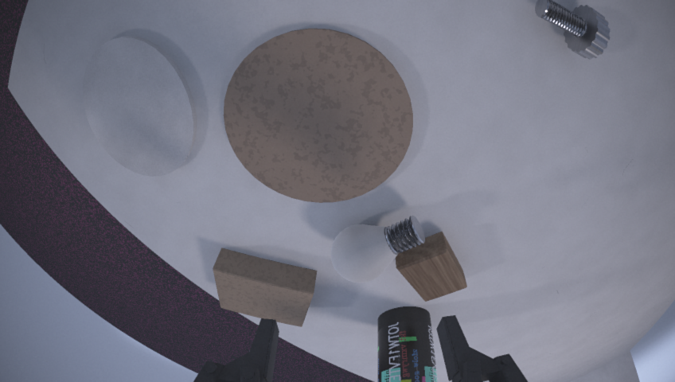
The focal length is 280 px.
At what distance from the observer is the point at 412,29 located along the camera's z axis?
0.102m

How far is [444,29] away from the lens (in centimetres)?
10.0

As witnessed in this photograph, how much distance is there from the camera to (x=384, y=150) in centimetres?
13.4

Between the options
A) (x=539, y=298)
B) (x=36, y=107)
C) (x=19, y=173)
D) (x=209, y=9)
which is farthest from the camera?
(x=19, y=173)

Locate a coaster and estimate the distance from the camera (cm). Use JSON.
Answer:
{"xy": [318, 115], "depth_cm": 12.6}

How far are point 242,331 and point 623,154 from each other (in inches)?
94.74

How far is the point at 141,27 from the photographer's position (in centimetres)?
10.2

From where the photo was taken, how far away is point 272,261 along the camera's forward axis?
20.0 cm

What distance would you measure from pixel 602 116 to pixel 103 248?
7.714 ft

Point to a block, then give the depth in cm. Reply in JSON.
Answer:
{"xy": [431, 268], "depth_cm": 16.8}

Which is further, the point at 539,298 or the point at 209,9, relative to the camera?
the point at 539,298

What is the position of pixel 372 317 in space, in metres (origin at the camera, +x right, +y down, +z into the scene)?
(0.033, 0.120, 0.248)

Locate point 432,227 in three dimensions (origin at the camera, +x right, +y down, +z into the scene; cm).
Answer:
(5.9, 2.3, 17.0)

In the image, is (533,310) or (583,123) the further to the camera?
(533,310)

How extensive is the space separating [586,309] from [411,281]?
1.022 ft

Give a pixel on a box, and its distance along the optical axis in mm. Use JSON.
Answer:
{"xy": [263, 287], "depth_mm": 189}

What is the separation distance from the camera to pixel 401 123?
0.411 ft

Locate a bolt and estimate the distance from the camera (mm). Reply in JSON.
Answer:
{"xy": [581, 28], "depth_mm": 74}

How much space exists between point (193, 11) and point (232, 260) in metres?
0.161

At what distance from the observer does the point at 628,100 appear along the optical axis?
0.099 m

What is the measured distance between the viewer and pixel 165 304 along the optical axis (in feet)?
6.251

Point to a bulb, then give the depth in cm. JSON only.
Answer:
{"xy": [372, 248], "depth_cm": 14.6}
